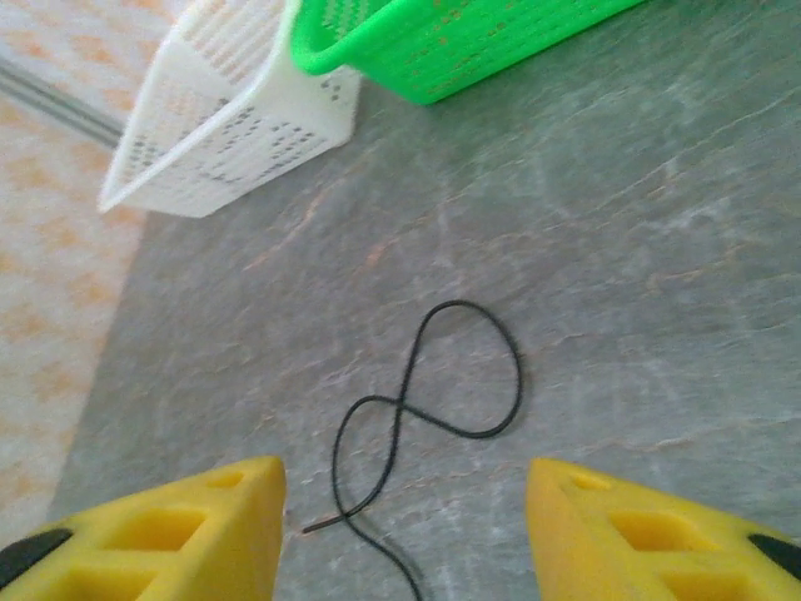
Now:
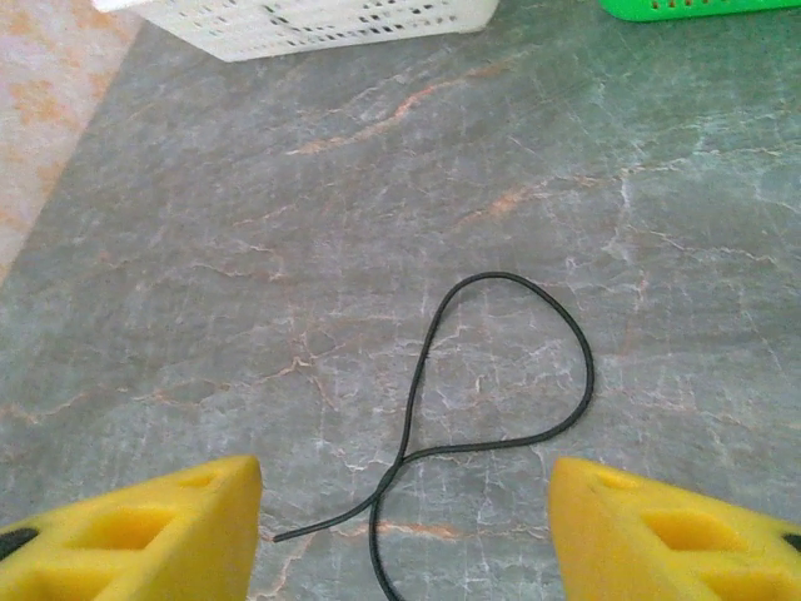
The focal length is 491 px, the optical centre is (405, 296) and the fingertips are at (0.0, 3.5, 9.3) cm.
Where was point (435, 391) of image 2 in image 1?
[348, 405]
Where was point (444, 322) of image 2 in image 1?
[349, 352]
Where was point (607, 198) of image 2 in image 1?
[432, 227]
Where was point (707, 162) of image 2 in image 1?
[484, 181]
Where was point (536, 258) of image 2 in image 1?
[396, 285]
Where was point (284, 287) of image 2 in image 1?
[251, 366]
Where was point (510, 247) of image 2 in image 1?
[380, 284]
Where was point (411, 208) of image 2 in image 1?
[321, 279]
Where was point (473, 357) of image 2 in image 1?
[368, 370]
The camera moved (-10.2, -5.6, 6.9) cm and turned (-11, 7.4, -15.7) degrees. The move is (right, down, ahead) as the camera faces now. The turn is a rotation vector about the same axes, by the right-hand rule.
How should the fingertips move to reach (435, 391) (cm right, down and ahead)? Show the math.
Same point in image 1: (348, 405)
Lens distortion: small
Corrected for the turn = (348, 405) rotated by (11, -7.4, 15.7) degrees = (270, 283)
Shift in x = 270 - 435 = -165 px
Pixels from centre = 270 - 405 = -135 px
Depth = (focal length * move right - pixels from centre * move ahead) / shift = (491 * (-10.2) - (-135) * 6.9) / (-165) = (-5008.2 - (-931.5)) / (-165) = -4076.7 / (-165) = 24.7 cm
Right of the camera = (x - centre x) * depth / focal length = (435 - 405) * 24.7 / 491 = 1.5 cm
Down from the camera = (y - centre y) * depth / focal length = (391 - 296) * 24.7 / 491 = 4.8 cm
From the fingertips = (right, down, depth) - fingertips = (1.5, 4.8, 24.7) - (0.0, 3.5, 9.3) = (1.5, 1.3, 15.4) cm
Between the fingers? no
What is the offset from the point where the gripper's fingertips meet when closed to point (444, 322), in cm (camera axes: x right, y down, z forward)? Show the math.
Same point in image 1: (349, 352)
Lens distortion: small
Corrected for the turn = (349, 352) rotated by (11, -7.4, 15.7) degrees = (284, 232)
Shift in x = 284 - 444 = -160 px
Pixels from centre = 284 - 405 = -121 px
Depth = (focal length * move right - pixels from centre * move ahead) / shift = (491 * (-10.2) - (-121) * 6.9) / (-160) = (-5008.2 - (-834.9)) / (-160) = -4173.3 / (-160) = 26.1 cm
Right of the camera = (x - centre x) * depth / focal length = (444 - 405) * 26.1 / 491 = 2.1 cm
Down from the camera = (y - centre y) * depth / focal length = (322 - 296) * 26.1 / 491 = 1.4 cm
From the fingertips = (right, down, depth) - fingertips = (2.1, 1.4, 26.1) - (0.0, 3.5, 9.3) = (2.1, -2.1, 16.8) cm
Between the fingers? no
